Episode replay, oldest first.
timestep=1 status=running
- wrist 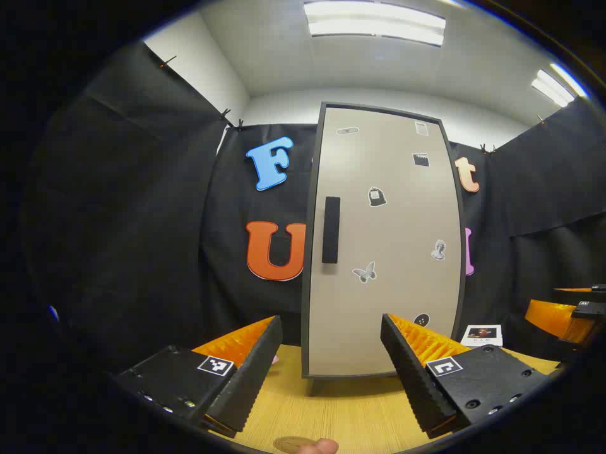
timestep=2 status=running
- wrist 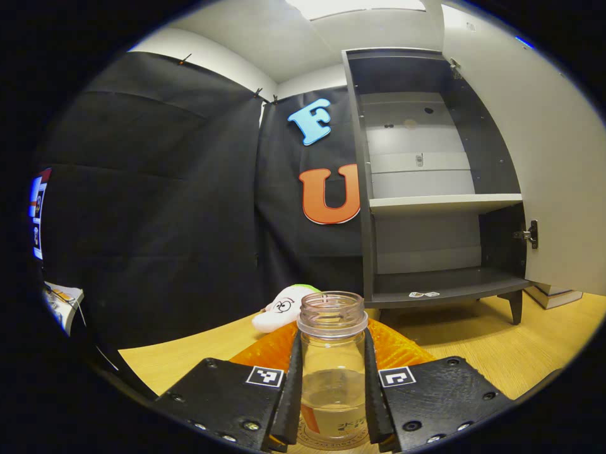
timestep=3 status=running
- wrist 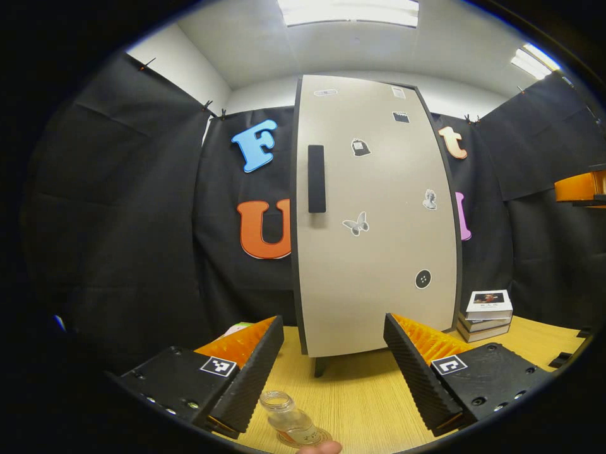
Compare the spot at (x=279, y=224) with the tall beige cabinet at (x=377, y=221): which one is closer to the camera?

The tall beige cabinet at (x=377, y=221) is nearer.

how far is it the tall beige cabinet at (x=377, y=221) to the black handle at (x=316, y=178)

About 144mm apart.

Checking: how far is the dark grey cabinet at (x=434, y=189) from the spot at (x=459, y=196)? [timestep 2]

It's about 292mm.

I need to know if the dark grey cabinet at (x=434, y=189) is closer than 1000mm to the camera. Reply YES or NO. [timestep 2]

YES

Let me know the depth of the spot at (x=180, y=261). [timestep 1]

Looks like 816mm.

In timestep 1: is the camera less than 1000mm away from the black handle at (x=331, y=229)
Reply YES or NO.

YES

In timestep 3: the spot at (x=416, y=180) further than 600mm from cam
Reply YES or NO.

NO

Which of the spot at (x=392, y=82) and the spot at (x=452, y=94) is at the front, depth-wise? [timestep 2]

The spot at (x=452, y=94) is nearer.

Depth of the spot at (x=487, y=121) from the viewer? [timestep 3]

About 662mm.

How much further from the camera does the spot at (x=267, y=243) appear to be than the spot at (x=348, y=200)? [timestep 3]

536mm behind.

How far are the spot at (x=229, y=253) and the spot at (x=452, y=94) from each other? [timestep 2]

roughly 1194mm

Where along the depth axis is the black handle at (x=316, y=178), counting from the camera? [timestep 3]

I'd say 355mm.

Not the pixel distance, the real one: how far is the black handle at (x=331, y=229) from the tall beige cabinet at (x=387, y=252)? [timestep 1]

About 133mm, straight-line.

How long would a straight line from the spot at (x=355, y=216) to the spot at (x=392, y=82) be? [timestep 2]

Somewhere around 666mm.

